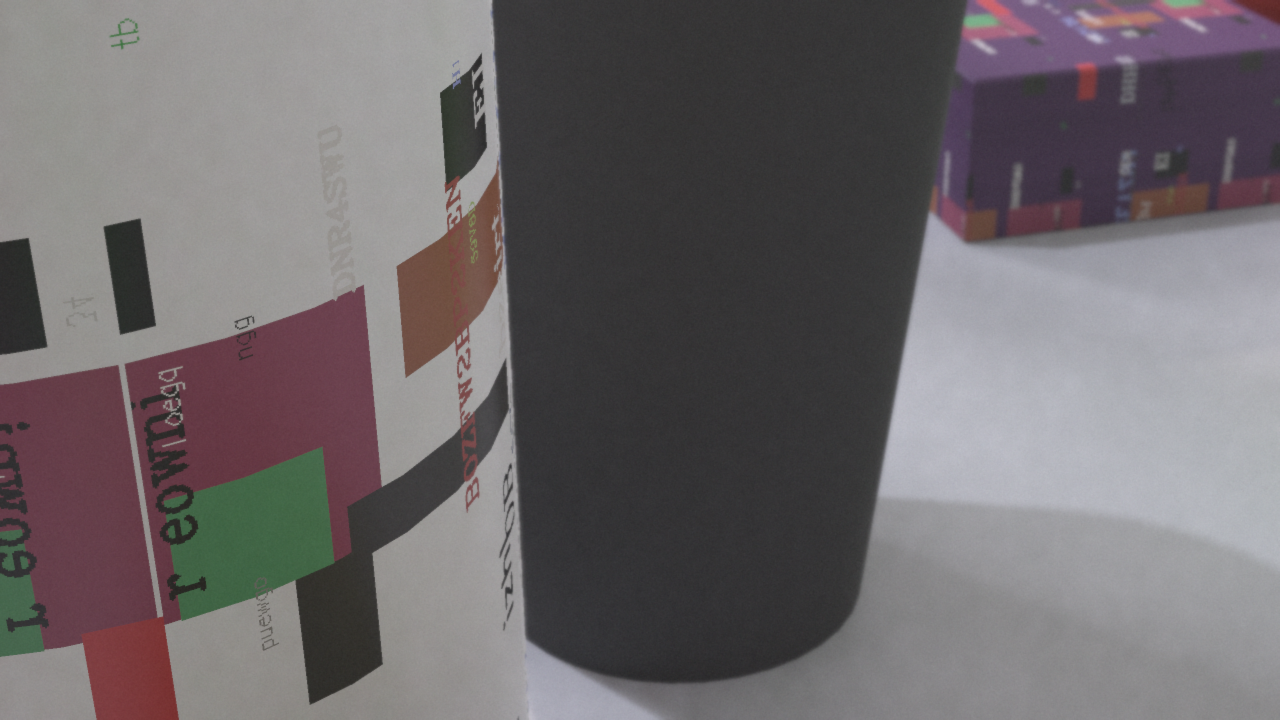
- whether the surface at (x=14, y=315) is farther from the viewer than the surface at (x=1046, y=65)
Return a boolean.
- false
- Depth of the surface at (x=519, y=397) from the viewer? [cm]
- From the viewpoint of this photo, the surface at (x=519, y=397) is 26.6 cm away.
- Distance of the surface at (x=886, y=479) from the lens? [cm]
- The photo places the surface at (x=886, y=479) at a depth of 33.7 cm.
